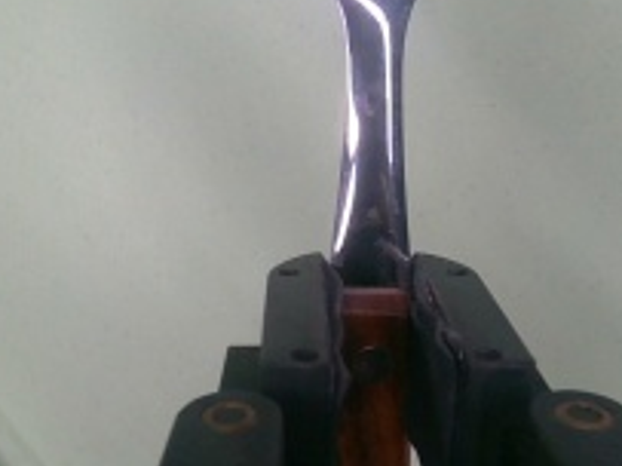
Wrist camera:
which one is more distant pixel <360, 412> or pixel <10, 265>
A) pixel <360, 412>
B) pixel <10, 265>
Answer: B
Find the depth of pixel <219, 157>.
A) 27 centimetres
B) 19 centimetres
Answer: B
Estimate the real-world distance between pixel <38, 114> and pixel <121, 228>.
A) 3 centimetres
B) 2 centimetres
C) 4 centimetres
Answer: C
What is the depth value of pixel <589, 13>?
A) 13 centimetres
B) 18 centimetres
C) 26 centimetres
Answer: B
